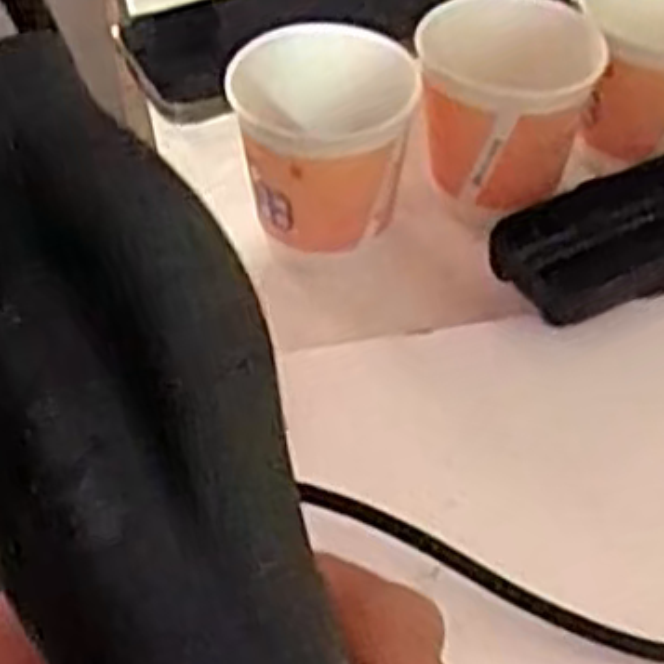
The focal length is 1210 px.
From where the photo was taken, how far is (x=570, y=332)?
0.439 metres

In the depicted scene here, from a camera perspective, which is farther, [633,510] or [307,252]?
[307,252]

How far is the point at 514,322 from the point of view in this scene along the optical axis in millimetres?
442

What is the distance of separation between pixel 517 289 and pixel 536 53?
90 millimetres

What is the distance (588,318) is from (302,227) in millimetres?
112

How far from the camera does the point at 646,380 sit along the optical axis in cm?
42.4

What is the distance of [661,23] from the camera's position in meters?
0.475

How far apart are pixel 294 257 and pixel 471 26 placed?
111 millimetres

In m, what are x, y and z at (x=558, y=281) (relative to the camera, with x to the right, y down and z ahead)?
(0.084, -0.019, 0.447)

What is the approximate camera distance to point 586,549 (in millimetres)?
373

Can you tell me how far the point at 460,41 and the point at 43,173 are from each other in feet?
1.165

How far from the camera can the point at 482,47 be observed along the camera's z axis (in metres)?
0.465

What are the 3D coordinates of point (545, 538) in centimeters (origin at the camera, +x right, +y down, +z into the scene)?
(6.7, 6.5, 37.5)

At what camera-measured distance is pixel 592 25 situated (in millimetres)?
465

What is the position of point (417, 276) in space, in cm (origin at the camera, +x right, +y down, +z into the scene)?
(3.4, -2.2, 47.8)

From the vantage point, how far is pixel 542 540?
0.374 m

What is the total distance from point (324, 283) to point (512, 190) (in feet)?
0.280

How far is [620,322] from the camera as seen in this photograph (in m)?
0.442

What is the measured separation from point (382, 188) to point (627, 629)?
0.614ft

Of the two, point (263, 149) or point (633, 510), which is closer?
point (633, 510)
